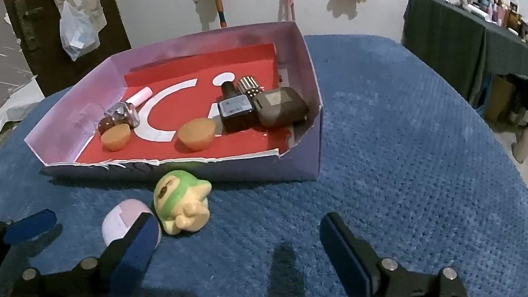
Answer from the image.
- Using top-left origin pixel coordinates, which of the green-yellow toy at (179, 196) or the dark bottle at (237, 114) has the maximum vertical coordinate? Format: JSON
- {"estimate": "the green-yellow toy"}
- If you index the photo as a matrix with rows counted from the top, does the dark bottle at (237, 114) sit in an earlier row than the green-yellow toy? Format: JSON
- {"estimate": "yes"}
